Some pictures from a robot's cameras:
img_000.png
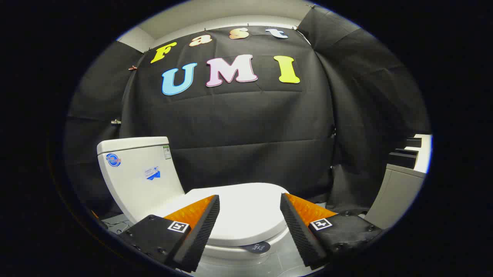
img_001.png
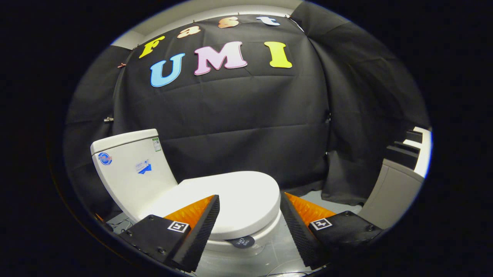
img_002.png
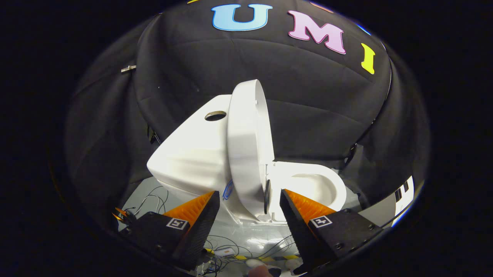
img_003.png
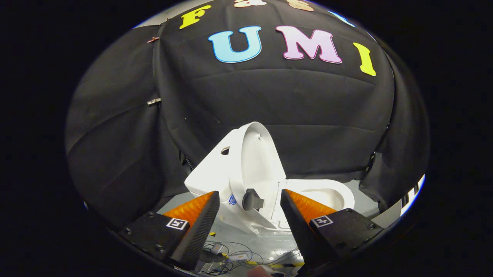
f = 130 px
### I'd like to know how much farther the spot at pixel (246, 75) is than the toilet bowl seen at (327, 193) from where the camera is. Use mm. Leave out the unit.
97

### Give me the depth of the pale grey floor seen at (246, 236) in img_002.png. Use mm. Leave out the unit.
508

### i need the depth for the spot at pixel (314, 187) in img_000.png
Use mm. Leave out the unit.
829

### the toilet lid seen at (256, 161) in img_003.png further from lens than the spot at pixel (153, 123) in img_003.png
No.

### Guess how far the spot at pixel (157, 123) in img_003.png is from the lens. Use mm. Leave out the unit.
792

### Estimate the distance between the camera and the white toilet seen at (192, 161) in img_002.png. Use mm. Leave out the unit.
161

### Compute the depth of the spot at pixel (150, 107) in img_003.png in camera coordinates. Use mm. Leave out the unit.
691

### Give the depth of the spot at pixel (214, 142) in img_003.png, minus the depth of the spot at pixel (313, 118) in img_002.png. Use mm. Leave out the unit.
218

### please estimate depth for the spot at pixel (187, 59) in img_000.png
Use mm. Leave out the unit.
750

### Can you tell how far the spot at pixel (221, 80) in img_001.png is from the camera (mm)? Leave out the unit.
704

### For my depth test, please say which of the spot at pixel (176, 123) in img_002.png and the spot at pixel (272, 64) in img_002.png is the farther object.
spot at pixel (176, 123) in img_002.png

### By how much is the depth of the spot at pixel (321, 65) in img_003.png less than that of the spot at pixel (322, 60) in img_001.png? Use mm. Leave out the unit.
138

